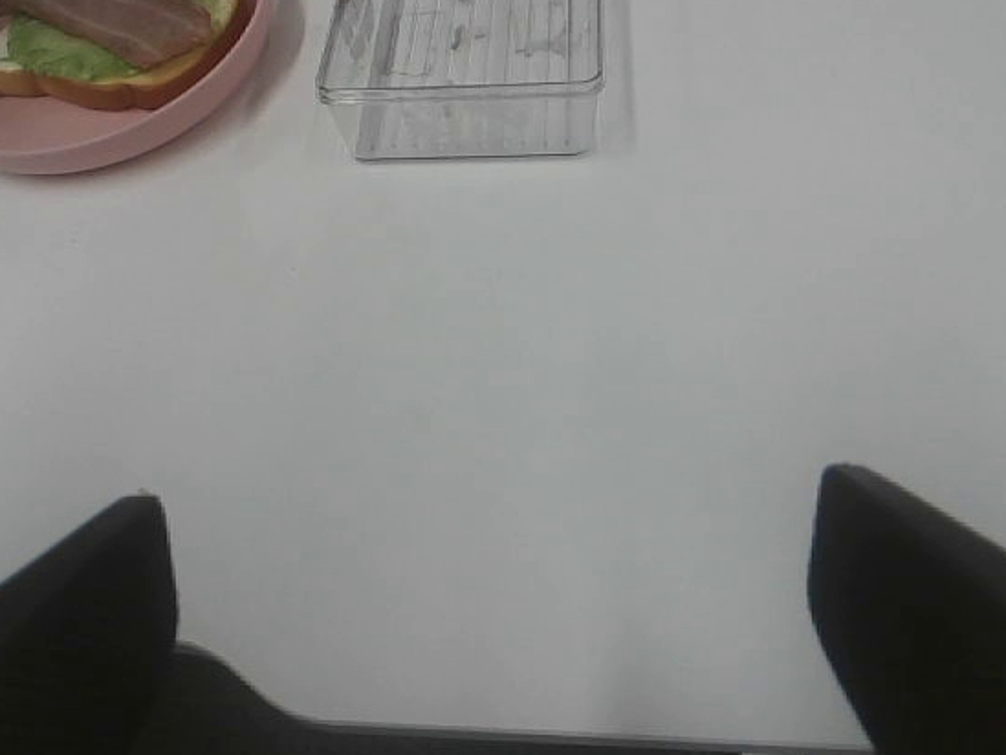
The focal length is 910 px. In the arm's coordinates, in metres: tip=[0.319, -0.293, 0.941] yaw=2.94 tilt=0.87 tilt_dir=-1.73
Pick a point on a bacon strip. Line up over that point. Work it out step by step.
Bacon strip: at (147, 28)
Where the gripper would land: (489, 706)
Offset right in the picture ~ -0.169 m
Offset up in the picture ~ 0.325 m
Picture right, in the arm's axes = (cos(yaw), sin(yaw)) = (cos(2.94), sin(2.94)) = (-0.980, 0.200)
Picture up, in the arm's axes = (-sin(yaw), cos(yaw)) = (-0.200, -0.980)
Move = offset right * picture right + offset up * picture up = -0.169 * (-0.980, 0.200) + 0.325 * (-0.200, -0.980) = (0.101, -0.352) m
New position = tip + move = (0.319, -0.293) + (0.101, -0.352) = (0.420, -0.645) m
Distance to move = sqrt(0.101**2 + (-0.352)**2) = 0.366 m
Lined up already (within 0.02 m)? 0.366 >= 0.02, so no
